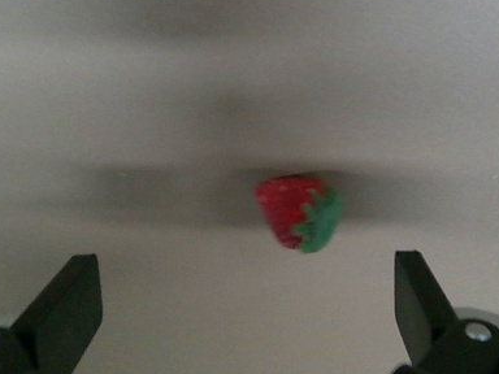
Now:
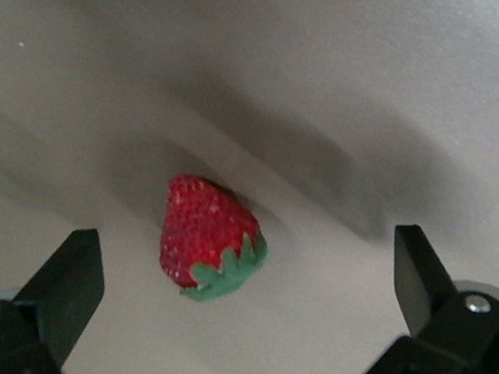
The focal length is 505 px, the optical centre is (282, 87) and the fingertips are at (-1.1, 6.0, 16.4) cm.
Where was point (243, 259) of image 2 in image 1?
[320, 205]
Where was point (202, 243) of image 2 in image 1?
[289, 212]
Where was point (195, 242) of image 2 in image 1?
[285, 213]
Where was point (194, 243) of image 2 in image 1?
[284, 214]
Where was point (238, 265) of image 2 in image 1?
[317, 209]
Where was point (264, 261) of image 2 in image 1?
[338, 199]
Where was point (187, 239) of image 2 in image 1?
[280, 215]
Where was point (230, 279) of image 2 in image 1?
[324, 223]
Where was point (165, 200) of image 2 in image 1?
[262, 206]
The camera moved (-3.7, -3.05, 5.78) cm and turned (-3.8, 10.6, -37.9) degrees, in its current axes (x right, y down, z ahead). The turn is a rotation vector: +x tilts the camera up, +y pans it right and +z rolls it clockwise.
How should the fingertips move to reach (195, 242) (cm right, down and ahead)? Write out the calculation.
In image 1: (285, 213)
Lens distortion: small
Corrected for the turn = (285, 213) rotated by (3.8, -10.6, 37.9) degrees = (129, 128)
Disparity in y = 128 - 242 = -114 px
Pixels from centre = 128 - 87 = 41 px
Depth = (focal length * move down - pixels from centre * move ahead) / disparity = (505 * (-3.05) - 41 * 5.78) / (-114) = (-1540.25 - 236.98) / (-114) = -1777.23 / (-114) = 15.6 cm
Right of the camera = (x - centre x) * depth / focal length = (195 - 282) * 15.6 / 505 = -2.7 cm
Down from the camera = (y - centre y) * depth / focal length = (242 - 87) * 15.6 / 505 = 4.8 cm
Offset = (right, down, depth) - fingertips = (-2.7, 4.8, 15.6) - (-1.1, 6.0, 16.4) = (-1.6, -1.2, -0.8) cm
Between the fingers? maybe
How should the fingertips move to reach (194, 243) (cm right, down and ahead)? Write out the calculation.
In image 1: (284, 214)
Lens distortion: small
Corrected for the turn = (284, 214) rotated by (3.8, -10.6, 37.9) degrees = (127, 128)
Disparity in y = 128 - 243 = -115 px
Pixels from centre = 128 - 87 = 41 px
Depth = (focal length * move down - pixels from centre * move ahead) / disparity = (505 * (-3.05) - 41 * 5.78) / (-115) = (-1540.25 - 236.98) / (-115) = -1777.23 / (-115) = 15.5 cm
Right of the camera = (x - centre x) * depth / focal length = (194 - 282) * 15.5 / 505 = -2.7 cm
Down from the camera = (y - centre y) * depth / focal length = (243 - 87) * 15.5 / 505 = 4.8 cm
Offset = (right, down, depth) - fingertips = (-2.7, 4.8, 15.5) - (-1.1, 6.0, 16.4) = (-1.6, -1.2, -0.9) cm
Between the fingers? maybe
